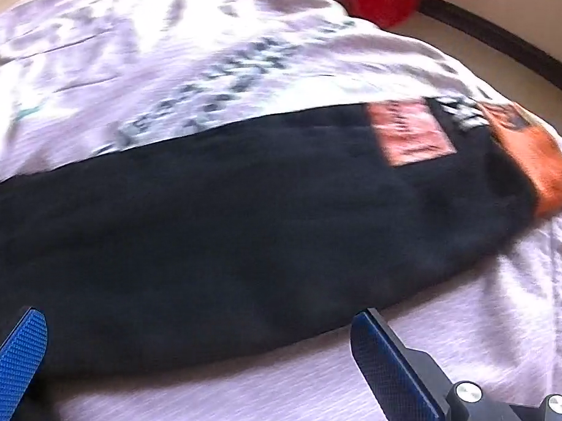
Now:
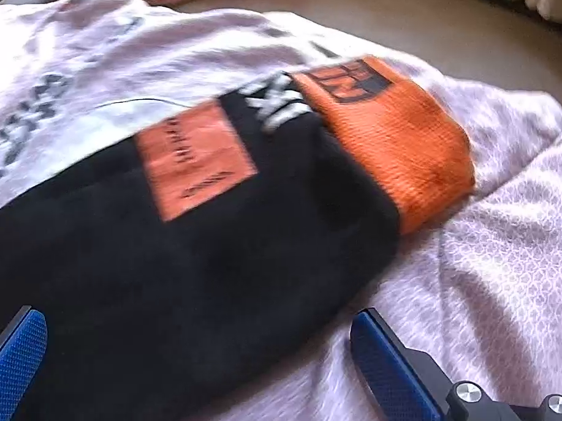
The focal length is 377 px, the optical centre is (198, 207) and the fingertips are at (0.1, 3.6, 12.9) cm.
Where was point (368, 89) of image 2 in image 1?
[516, 124]
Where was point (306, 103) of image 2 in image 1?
[485, 119]
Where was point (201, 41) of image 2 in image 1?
[402, 57]
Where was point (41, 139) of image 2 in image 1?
[274, 82]
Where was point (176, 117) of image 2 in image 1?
[396, 101]
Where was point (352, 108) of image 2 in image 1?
[509, 131]
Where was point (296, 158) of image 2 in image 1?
[478, 150]
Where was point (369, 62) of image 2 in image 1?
[516, 108]
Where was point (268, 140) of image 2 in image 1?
[462, 135]
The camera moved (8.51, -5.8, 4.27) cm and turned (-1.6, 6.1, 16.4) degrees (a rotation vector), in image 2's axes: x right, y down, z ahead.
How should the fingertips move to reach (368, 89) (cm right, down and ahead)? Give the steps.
In image 1: (516, 124)
Lens distortion: too large to triangulate
Depth: about 14.1 cm
Right of the camera: about 7.1 cm
Down from the camera: about -5.0 cm
From the fingertips = (right, down, depth) - fingertips = (7.1, -5.0, 14.1) - (0.1, 3.6, 12.9) = (7.0, -8.6, 1.2) cm
Would the fingertips close on that exact spot? no
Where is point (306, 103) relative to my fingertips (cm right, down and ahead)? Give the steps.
In image 1: (485, 119)
Lens distortion: too large to triangulate
Depth: about 14.3 cm
Right of the camera: about 4.3 cm
Down from the camera: about -4.2 cm
From the fingertips = (right, down, depth) - fingertips = (4.3, -4.2, 14.3) - (0.1, 3.6, 12.9) = (4.2, -7.8, 1.4) cm
Would the fingertips close on that exact spot? no
